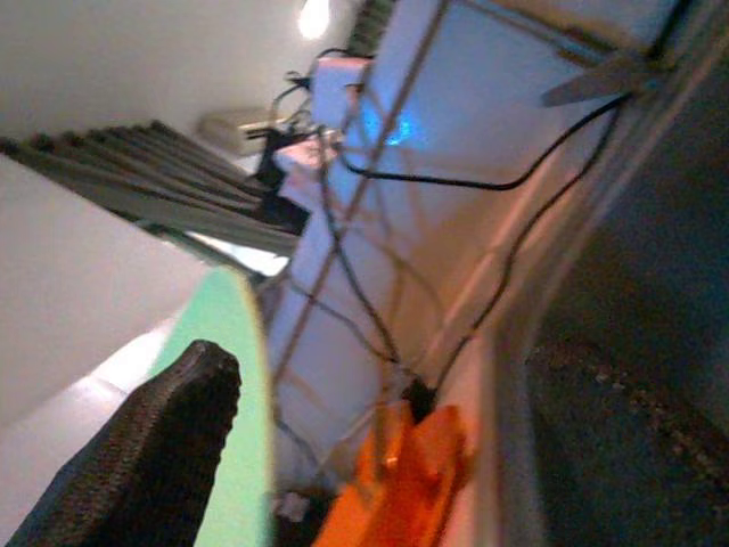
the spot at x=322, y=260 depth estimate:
0.562 meters
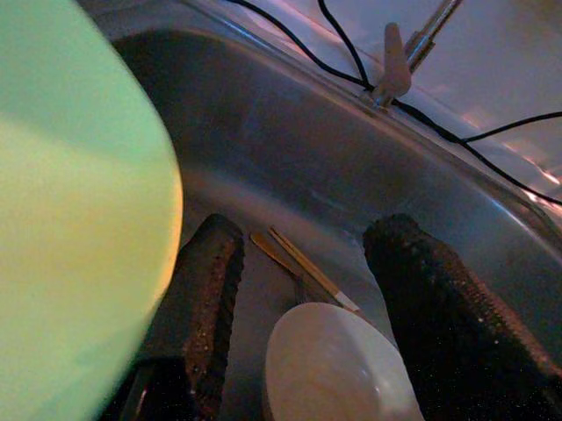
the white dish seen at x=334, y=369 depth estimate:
0.310 meters
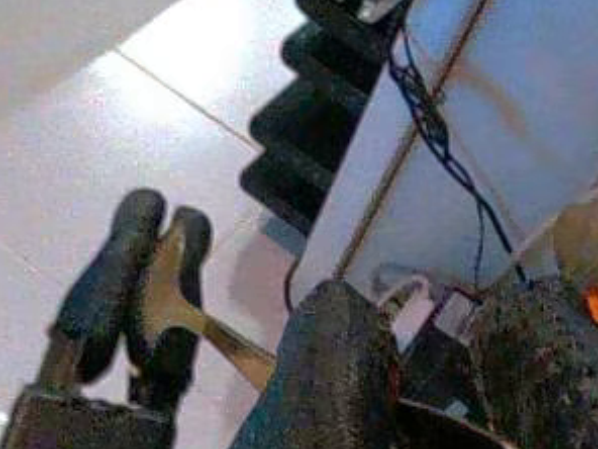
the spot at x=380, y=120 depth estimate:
0.626 meters
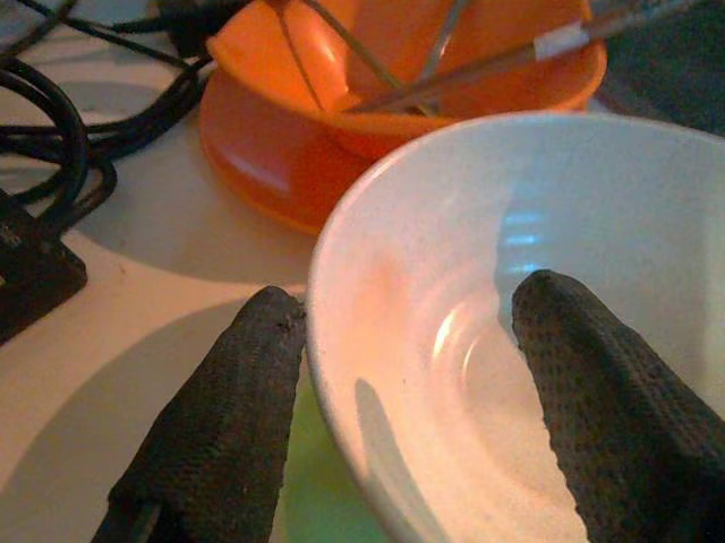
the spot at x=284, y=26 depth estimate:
0.238 meters
